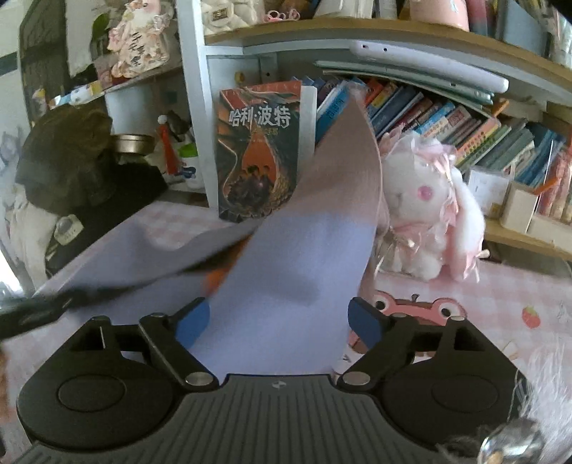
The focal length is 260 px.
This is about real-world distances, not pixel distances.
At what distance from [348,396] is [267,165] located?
1.217ft

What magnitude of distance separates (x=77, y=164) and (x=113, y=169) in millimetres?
103

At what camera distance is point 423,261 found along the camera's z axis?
0.988 ft

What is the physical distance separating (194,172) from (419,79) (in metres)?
0.498

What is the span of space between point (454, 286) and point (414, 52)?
30.5cm

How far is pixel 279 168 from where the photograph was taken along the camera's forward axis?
0.379m

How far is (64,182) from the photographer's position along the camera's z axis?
454 mm

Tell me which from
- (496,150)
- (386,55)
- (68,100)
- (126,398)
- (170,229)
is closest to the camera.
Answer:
(126,398)

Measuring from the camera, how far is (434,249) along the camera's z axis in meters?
0.290

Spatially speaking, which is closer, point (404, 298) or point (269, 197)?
point (404, 298)

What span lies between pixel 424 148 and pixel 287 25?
25.9 cm

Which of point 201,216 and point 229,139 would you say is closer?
point 229,139

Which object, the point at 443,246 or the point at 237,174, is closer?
the point at 443,246

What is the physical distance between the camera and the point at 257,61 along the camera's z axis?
1.904 feet

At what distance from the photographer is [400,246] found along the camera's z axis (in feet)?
1.028

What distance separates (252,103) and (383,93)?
0.214m

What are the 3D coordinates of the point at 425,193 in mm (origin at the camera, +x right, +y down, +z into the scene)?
(172, -52, 272)

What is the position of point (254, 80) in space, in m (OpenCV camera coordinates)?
(-0.054, -0.393, 0.581)

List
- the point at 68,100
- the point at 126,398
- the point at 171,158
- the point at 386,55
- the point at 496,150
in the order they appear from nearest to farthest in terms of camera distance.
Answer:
the point at 126,398 < the point at 386,55 < the point at 496,150 < the point at 171,158 < the point at 68,100

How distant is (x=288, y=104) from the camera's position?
0.339 metres

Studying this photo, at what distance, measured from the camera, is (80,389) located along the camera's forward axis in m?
0.042

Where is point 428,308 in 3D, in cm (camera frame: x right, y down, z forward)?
(18.4, 8.7, 28.0)

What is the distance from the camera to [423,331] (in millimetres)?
75
